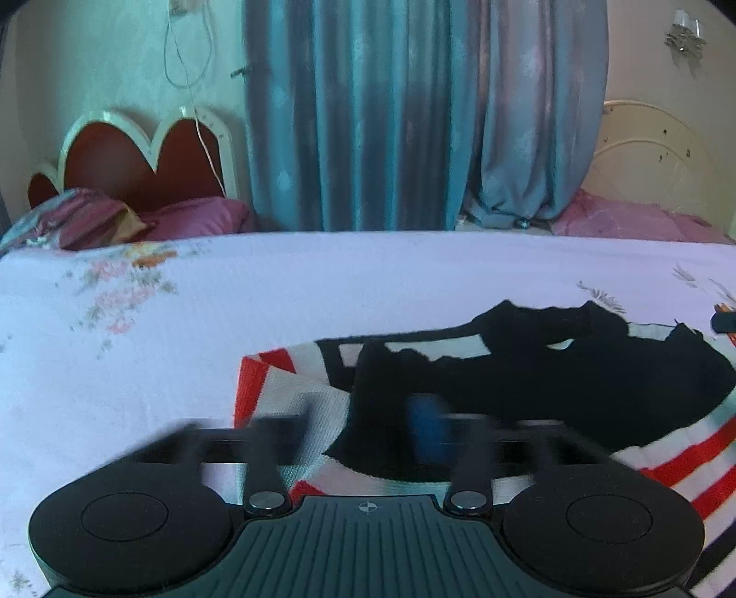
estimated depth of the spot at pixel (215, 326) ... 268 millimeters.
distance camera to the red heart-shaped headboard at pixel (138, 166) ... 1195 millimeters.
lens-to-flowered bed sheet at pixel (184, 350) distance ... 245 millimeters.
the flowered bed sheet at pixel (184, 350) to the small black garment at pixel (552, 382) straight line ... 276 millimeters.
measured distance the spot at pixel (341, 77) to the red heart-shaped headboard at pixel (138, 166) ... 978 millimeters.
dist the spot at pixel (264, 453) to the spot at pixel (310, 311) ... 211 millimeters.
